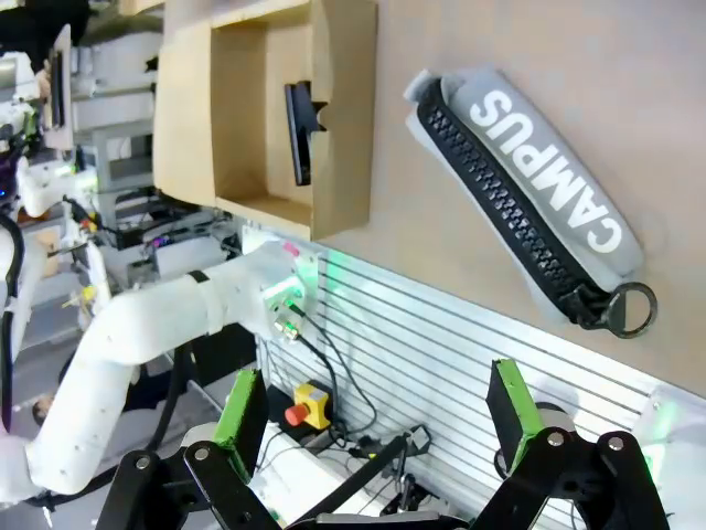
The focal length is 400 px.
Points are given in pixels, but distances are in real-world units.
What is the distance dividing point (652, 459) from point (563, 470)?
1.507ft

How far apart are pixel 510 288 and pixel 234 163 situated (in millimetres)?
325

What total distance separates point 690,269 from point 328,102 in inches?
13.28

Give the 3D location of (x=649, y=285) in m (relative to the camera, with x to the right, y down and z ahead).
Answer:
(0.249, 0.009, 0.274)

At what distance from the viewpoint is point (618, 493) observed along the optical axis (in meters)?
0.070

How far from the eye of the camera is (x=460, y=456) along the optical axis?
65.2cm

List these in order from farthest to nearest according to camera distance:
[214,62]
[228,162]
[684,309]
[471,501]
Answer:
[471,501], [228,162], [214,62], [684,309]

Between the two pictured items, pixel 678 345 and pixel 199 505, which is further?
pixel 678 345

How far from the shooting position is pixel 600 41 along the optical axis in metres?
0.225

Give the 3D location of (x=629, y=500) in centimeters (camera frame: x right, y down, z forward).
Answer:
(6.4, 5.2, 6.6)

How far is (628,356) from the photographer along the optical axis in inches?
12.16

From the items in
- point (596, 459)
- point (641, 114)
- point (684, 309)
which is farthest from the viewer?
point (684, 309)

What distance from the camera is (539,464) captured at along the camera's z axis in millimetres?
86

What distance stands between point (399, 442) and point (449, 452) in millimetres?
159

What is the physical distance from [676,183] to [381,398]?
0.581m

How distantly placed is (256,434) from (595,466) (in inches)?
4.02

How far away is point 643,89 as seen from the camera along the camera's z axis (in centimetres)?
22.2

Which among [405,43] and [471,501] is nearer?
[405,43]

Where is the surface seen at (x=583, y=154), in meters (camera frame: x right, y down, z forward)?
(0.180, -0.094, 0.270)

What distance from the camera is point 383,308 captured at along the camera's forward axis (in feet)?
2.032

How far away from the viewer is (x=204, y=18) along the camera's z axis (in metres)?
0.401

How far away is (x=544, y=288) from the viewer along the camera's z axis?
255 mm

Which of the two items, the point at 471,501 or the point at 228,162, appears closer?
the point at 228,162
